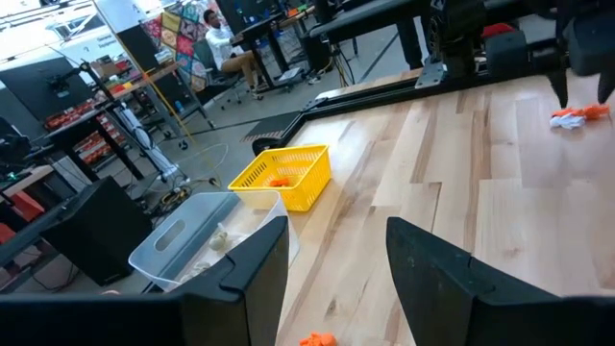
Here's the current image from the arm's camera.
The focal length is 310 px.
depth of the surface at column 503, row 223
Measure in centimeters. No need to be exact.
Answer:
32 cm, roughly.
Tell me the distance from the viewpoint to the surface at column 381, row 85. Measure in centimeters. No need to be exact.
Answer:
Around 74 cm.
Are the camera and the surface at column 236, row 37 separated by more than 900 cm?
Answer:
No
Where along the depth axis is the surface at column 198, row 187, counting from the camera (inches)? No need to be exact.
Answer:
I'd estimate 121 in.
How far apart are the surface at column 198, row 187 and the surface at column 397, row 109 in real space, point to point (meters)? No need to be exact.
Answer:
I'd say 2.77 m.
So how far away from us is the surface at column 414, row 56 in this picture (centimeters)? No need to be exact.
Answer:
I'd estimate 261 cm.
